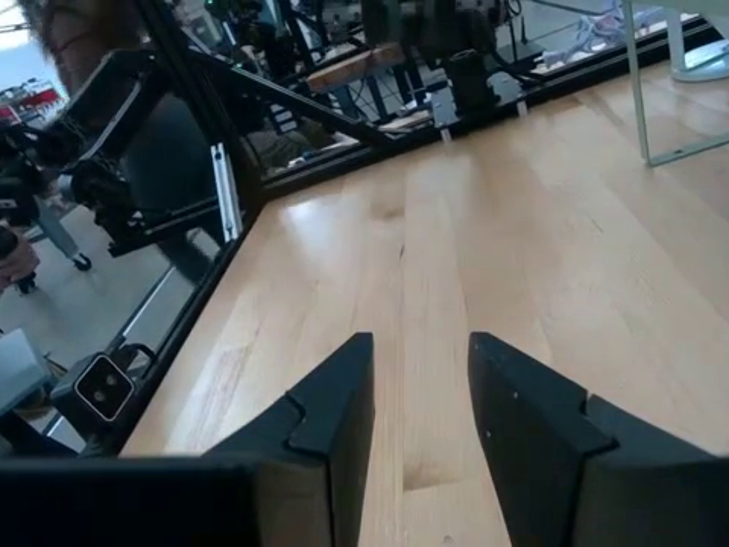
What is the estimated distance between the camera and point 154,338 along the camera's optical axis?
1.719 feet

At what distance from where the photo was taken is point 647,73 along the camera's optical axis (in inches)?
23.73

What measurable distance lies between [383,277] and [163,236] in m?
0.521

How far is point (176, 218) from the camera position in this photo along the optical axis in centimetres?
83.5

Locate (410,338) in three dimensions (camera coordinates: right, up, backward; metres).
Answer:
(0.034, -0.047, -0.359)

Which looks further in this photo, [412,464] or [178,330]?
[178,330]

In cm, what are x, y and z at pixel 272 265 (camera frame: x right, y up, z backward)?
(-10.4, 1.0, -56.7)

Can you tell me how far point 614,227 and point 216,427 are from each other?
33.4 centimetres

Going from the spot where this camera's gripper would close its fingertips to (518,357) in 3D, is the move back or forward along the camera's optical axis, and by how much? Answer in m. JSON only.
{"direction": "back", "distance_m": 0.020}

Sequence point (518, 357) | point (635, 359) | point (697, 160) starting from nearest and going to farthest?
point (518, 357) < point (635, 359) < point (697, 160)

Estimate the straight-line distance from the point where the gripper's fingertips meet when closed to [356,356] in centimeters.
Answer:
2.5

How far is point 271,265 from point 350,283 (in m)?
0.143

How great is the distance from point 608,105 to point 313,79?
1.516 meters

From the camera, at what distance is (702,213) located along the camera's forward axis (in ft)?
1.127

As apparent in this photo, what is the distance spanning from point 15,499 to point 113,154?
0.853 m

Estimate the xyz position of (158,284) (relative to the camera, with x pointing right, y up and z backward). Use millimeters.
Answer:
(-1269, -70, -3091)

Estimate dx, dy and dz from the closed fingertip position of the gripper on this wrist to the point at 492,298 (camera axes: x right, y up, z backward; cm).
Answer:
(8.0, 0.0, -25.0)

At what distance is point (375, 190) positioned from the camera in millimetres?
630

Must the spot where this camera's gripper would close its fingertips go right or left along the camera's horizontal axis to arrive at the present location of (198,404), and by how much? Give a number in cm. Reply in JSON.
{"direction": "left", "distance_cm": 14.6}

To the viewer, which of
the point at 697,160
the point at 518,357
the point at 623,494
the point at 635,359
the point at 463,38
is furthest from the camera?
the point at 463,38

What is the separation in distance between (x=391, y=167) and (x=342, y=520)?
640 millimetres

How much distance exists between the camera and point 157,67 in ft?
2.425

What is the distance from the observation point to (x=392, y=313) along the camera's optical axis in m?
0.395

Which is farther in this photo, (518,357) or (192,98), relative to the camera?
(192,98)

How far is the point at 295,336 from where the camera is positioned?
42.4cm

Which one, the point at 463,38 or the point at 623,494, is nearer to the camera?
the point at 623,494

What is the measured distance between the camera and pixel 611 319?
296 mm
